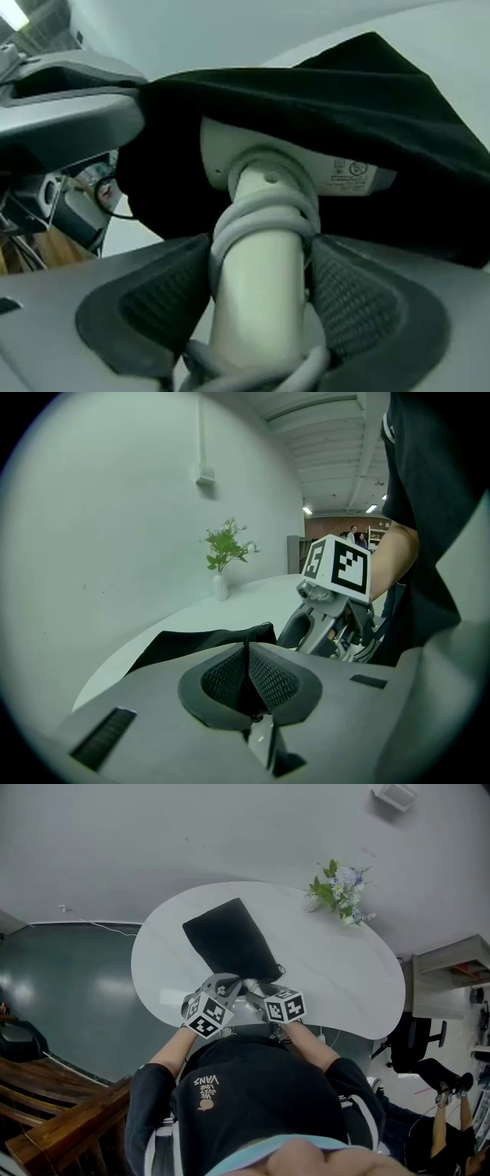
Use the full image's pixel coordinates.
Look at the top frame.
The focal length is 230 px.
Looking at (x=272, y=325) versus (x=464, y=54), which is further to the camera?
(x=464, y=54)

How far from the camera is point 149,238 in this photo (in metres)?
0.30

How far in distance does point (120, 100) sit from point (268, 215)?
0.265ft

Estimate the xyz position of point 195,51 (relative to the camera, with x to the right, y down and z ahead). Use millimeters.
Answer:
(-228, -606, 858)

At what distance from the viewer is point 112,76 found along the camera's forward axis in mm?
100

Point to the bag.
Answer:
(379, 107)

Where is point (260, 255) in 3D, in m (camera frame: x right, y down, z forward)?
(0.006, 0.024, 0.096)

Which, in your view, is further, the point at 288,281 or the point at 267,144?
the point at 267,144

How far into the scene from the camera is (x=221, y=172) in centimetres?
14.2

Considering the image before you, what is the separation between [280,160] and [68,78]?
13.5 centimetres

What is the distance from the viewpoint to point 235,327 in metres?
0.08

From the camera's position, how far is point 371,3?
298 millimetres

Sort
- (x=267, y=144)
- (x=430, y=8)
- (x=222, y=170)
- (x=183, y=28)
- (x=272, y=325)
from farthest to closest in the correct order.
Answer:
(x=183, y=28) > (x=430, y=8) > (x=222, y=170) > (x=267, y=144) > (x=272, y=325)

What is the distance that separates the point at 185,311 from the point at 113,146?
76 mm

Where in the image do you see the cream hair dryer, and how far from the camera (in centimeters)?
[262,270], 9.3 centimeters

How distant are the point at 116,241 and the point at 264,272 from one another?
33.2 centimetres

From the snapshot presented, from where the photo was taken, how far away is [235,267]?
9.6cm

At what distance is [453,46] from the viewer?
0.566ft

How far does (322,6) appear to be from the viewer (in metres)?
0.37
